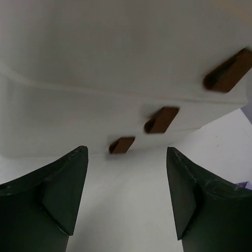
<question>How much distance lies between point (23, 184) and the lowest handle at pixel (122, 145), point to point?
Options: 17.0 centimeters | 33.0 centimeters | 4.6 centimeters | 8.8 centimeters</question>
<answer>17.0 centimeters</answer>
<question>Using depth, how far is point (135, 48) from point (100, 43)?</question>
<answer>1.8 centimeters.</answer>
<question>What's the extra depth of the lowest handle at pixel (122, 145) beyond point (100, 11)?
Options: 25.2 centimeters | 17.0 centimeters</question>
<answer>17.0 centimeters</answer>
<question>Give me the range from the camera to point (23, 184).
Options: 12.4 centimeters | 8.2 centimeters | 5.4 centimeters | 3.6 centimeters</question>
<answer>8.2 centimeters</answer>
<question>Report the depth difference of point (125, 126) with respect to point (209, 228).
Options: 14.2 centimeters | 3.0 centimeters | 8.5 centimeters | 5.0 centimeters</question>
<answer>14.2 centimeters</answer>
